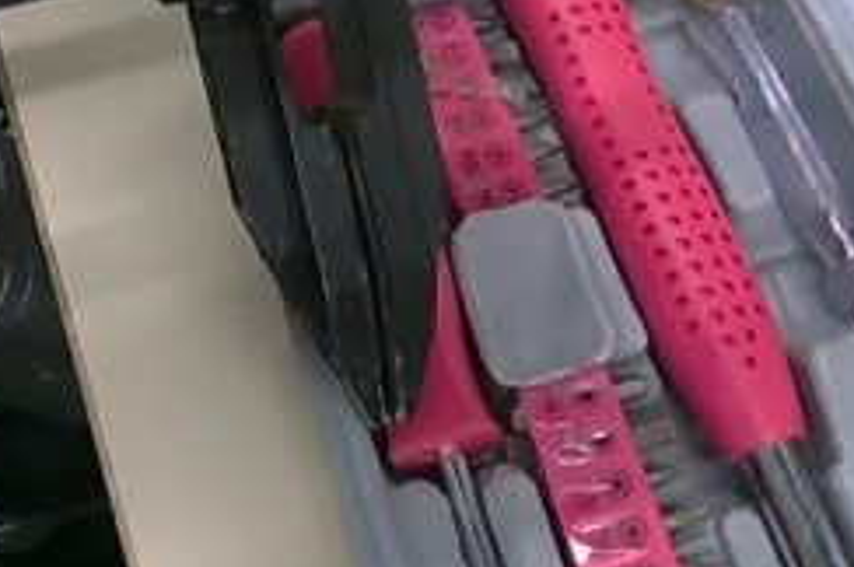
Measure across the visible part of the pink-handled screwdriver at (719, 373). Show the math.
True size ≈ 2.0 cm
Opposite edges: (673, 394), (782, 346)
Size in pixels = sqrt((782 - 673)^2 + (394 - 346)^2) = 119 px
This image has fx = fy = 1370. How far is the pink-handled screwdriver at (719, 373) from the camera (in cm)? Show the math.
Depth = focal length * true size / size in pixels = 1370 * 2.0 / 119 = 23.0 cm
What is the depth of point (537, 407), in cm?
22.8
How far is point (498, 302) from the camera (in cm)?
23.6
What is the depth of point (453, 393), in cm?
22.9
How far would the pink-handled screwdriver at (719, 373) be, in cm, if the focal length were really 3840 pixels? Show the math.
Depth = focal length * true size / size in pixels = 3840 * 2.0 / 119 = 64.5 cm
